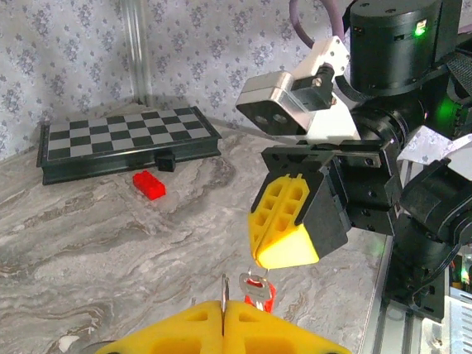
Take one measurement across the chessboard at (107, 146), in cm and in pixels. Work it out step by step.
True size ~ 35.4 cm
Opposite edges: (38, 154), (218, 134)
Apparent size = sqrt((218 - 38)**2 + (154 - 134)**2) = 181 px
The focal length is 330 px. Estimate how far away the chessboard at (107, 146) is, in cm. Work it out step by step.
Depth = focal length * true size / apparent size = 330 * 35.4 / 181 = 64.5 cm
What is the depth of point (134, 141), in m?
0.656
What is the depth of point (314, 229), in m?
0.211
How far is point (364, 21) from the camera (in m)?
0.218
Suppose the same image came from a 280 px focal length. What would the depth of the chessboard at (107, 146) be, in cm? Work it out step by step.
Depth = focal length * true size / apparent size = 280 * 35.4 / 181 = 54.8 cm
